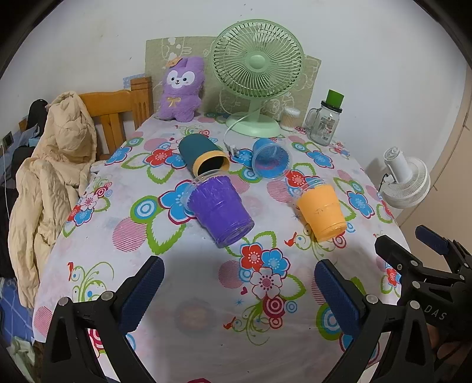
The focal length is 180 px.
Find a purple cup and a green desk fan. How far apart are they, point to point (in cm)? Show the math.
Purple cup: pixel (212, 197), depth: about 21.2 cm
Green desk fan: pixel (258, 59), depth: about 29.1 cm
Difference across the image: about 31.1 cm
Depth difference = 29.1 - 21.2 = 7.9 cm
Distance = sqrt(difference across the image^2 + depth difference^2) = sqrt(31.1^2 + 7.9^2) = 32.1 cm
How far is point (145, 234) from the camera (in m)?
0.230
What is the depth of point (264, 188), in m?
0.330
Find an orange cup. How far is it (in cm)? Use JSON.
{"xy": [317, 201], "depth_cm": 24.5}
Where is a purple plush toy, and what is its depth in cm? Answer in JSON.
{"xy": [182, 81], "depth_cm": 42.4}
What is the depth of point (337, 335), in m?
0.161
